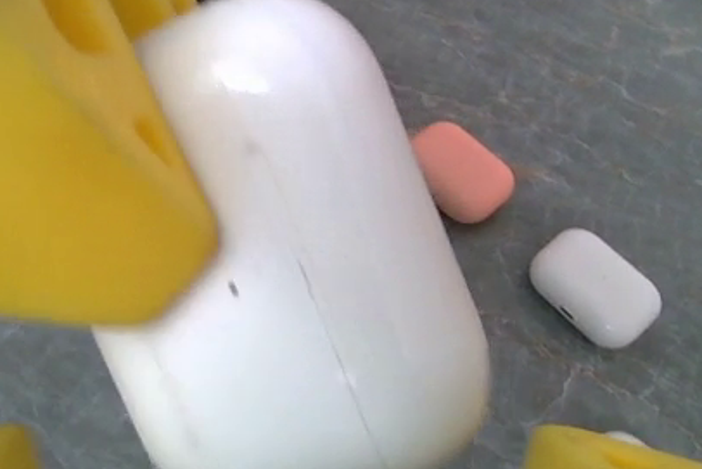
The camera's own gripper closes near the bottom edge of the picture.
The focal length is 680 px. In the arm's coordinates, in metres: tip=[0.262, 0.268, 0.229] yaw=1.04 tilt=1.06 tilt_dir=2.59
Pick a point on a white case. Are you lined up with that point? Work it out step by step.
White case: at (308, 244)
Where the gripper would land if lowered straight down: (282, 458)
Gap right in the image ≈ 0.001 m
Gap up in the image ≈ 0.012 m
Image right, in the arm's axes = (cos(yaw), sin(yaw)) = (cos(1.04), sin(1.04)) = (0.506, 0.862)
Image up, in the arm's axes = (-sin(yaw), cos(yaw)) = (-0.862, 0.506)
Move = gap right × image right + gap up × image up = 0.001 × (0.506, 0.862) + 0.012 × (-0.862, 0.506) = (-0.010, 0.007) m
New position = tip + move = (0.262, 0.268) + (-0.010, 0.007) = (0.252, 0.275) m
Distance to move = √((-0.010)² + 0.007²) = 0.012 m
Lined up (within 0.02 m)? 0.012 < 0.02, so yes
